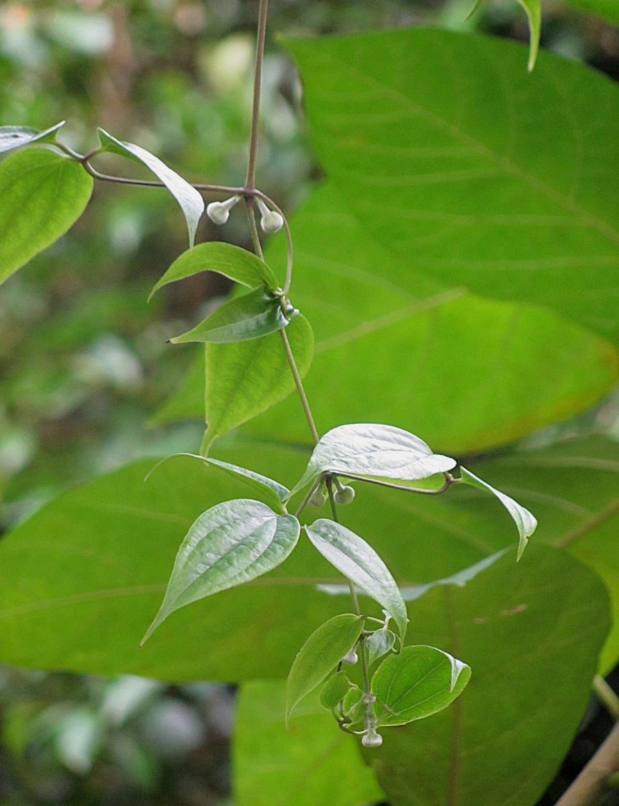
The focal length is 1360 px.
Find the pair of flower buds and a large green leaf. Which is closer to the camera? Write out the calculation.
Pair of flower buds: pixel (227, 205), depth ≈ 55.7 cm
Large green leaf: pixel (227, 551), depth ≈ 47.2 cm
Compare the depths: 47.2 < 55.7
Answer: large green leaf
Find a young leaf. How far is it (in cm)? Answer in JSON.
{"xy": [373, 454], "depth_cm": 50.1}
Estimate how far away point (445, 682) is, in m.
0.540
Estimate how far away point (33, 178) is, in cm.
55.1
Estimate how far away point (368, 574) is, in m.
0.485
